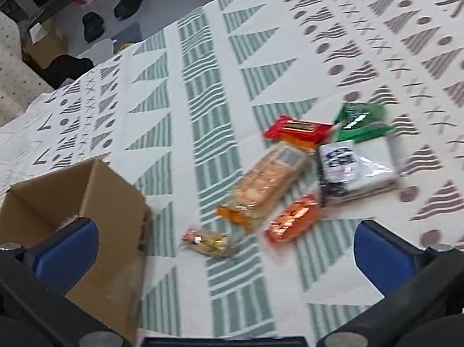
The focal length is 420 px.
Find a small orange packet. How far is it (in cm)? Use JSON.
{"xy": [295, 217], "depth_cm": 33.3}
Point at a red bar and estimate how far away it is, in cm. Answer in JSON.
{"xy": [298, 129], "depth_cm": 41.0}
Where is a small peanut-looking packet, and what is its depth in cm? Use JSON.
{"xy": [211, 241], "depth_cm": 36.7}
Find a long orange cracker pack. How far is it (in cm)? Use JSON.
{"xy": [266, 183], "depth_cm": 37.1}
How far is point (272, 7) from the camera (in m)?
0.620
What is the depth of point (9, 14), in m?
3.031
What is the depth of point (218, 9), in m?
0.698
